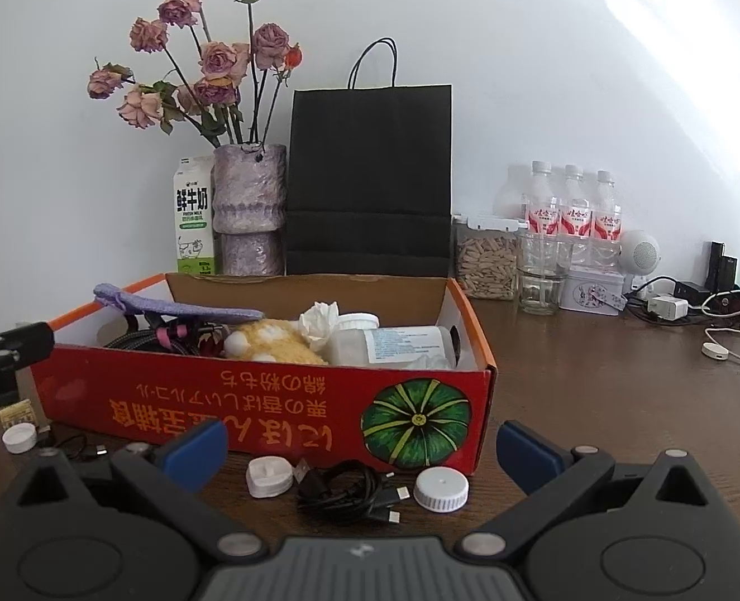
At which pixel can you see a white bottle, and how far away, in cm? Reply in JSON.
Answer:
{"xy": [391, 346], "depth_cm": 27.3}

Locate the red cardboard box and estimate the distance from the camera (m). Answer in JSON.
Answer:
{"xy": [273, 407], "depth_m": 0.217}

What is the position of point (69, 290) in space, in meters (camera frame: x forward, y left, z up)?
(0.867, 0.773, 0.038)

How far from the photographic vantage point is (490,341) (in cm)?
44.6

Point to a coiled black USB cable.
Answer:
(348, 490)

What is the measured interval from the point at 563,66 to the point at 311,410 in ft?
2.365

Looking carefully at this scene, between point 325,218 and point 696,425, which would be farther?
point 325,218

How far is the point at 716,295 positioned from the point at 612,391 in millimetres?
500

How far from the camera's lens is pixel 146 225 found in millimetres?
790

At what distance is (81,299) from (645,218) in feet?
4.169

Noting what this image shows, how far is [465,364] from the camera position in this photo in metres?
0.259

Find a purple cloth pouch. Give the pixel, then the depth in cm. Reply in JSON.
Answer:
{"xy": [167, 306], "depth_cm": 29.7}

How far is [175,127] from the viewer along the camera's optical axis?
0.728 meters

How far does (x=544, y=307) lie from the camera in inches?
21.72

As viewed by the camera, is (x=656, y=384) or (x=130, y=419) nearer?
(x=130, y=419)

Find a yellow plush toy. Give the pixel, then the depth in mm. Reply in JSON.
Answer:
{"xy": [273, 348], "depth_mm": 269}

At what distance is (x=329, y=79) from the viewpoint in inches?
26.15

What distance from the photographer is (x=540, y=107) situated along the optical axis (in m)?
0.626

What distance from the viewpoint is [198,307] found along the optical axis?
0.991 ft

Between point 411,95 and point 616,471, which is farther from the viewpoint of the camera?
point 411,95

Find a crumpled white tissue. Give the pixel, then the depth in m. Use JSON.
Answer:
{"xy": [320, 319], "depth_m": 0.286}

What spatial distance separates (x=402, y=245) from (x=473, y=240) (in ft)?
0.351

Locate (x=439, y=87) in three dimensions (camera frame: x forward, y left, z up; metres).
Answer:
(0.544, -0.102, 0.311)
